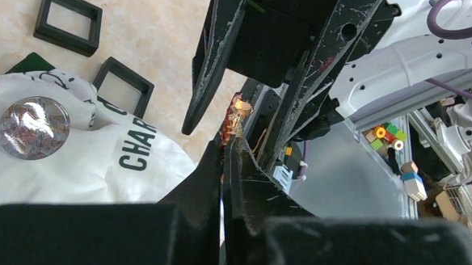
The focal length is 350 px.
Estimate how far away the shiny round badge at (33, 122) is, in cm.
23.9
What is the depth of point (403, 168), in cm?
98.3
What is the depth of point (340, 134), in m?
0.84
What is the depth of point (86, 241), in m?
0.03
